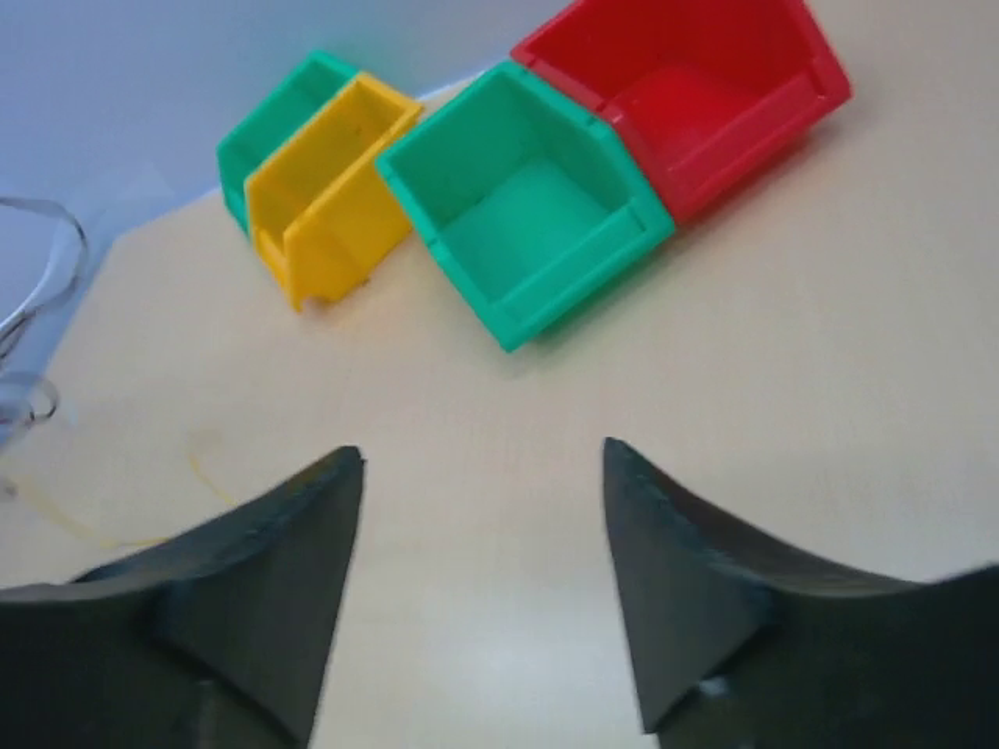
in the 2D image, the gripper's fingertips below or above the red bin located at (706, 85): below
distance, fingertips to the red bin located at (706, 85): 15 inches
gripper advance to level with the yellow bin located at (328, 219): 12 inches
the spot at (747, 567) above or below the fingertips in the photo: below
